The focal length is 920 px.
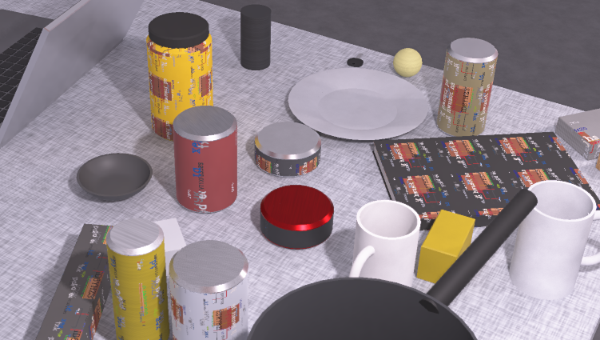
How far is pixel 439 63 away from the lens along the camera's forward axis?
293.7 centimetres

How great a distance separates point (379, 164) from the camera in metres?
1.193

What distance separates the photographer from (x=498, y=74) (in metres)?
2.890

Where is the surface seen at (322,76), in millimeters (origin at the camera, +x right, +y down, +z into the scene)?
(33, -137, 1353)

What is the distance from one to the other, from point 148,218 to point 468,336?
44.4 centimetres

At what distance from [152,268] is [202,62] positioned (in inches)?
15.18

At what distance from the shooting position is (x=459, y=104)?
1221 millimetres

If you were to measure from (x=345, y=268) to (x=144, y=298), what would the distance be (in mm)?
255

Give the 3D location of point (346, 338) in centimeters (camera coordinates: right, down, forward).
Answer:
(4.4, 16.0, 88.0)

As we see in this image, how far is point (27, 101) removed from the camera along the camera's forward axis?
1.165 metres

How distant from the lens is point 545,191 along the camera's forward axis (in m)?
0.998

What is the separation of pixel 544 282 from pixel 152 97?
0.541 metres

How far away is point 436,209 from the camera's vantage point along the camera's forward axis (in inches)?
43.04

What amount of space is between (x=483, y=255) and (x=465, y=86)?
394 millimetres

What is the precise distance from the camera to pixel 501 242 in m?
0.877

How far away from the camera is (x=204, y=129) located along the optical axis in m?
1.046

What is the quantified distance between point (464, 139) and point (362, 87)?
0.196 metres

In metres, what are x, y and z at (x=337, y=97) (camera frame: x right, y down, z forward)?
(0.054, -0.104, 1.324)
